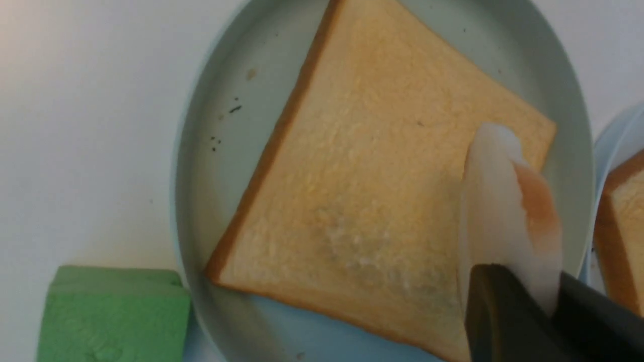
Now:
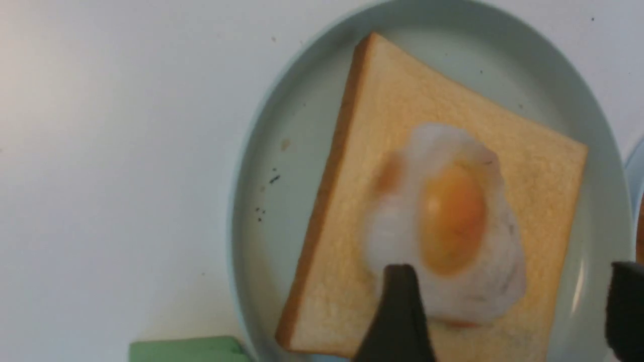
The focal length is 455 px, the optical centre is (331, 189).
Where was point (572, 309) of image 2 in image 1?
hidden
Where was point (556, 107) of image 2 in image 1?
[534, 78]
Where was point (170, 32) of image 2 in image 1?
out of view
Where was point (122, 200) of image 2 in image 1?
[63, 110]
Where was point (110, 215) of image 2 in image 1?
[48, 124]
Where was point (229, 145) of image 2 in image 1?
[189, 66]
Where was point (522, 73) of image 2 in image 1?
[506, 38]
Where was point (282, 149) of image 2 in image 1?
[246, 78]
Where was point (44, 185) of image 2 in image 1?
out of view
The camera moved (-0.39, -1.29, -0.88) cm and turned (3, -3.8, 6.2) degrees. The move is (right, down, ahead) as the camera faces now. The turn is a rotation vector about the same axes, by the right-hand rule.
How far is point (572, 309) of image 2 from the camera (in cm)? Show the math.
In image 1: hidden, so can't triangulate
Depth ≈ 23.0 cm
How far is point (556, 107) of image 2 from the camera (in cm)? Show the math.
In image 1: (534, 78)
Lens distortion: small
With the camera's turn undone = (534, 78) rotated by (-3, 3.8, -6.2) degrees = (556, 77)
Shift in y = 77 − 107 = -30 px
Pixels from centre = 77 − 189 = -112 px
Depth = (focal length × move down − pixels from centre × move ahead) / shift = (455 × (-1.29) − (-112) × (-0.88)) / (-30) = (-586.95 − 98.56) / (-30) = -685.51 / (-30) = 22.9 cm
